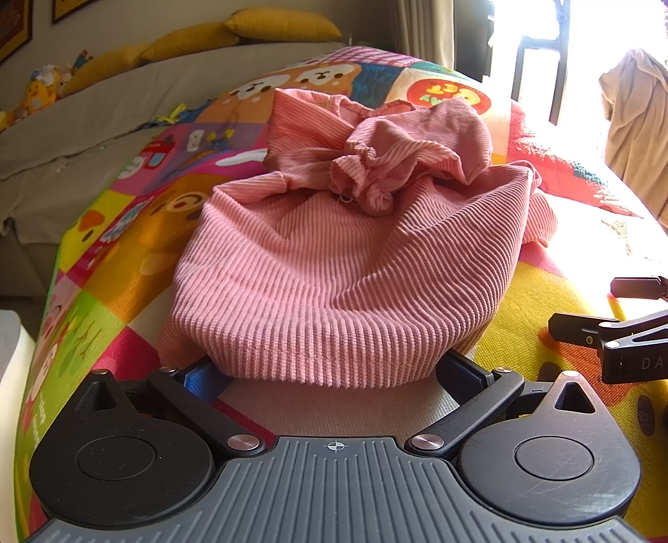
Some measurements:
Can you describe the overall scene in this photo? A pink ribbed garment lies bunched up on a colourful surface printed with cartoon pictures, with a black gripper reaching in from the bottom. Behind it is a sofa with yellow cushions, and bright light comes in from the right.
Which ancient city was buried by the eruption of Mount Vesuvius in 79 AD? Pompeii was buried by the eruption of Mount Vesuvius in 79 AD.
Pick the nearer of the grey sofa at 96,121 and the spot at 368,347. spot at 368,347
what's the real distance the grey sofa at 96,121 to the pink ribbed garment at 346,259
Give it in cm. 145.0
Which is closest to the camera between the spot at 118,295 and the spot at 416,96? spot at 118,295
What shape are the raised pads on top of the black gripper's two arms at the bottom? Rounded, roughly circular
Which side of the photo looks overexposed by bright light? The right side
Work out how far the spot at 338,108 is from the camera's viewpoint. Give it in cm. 32.4
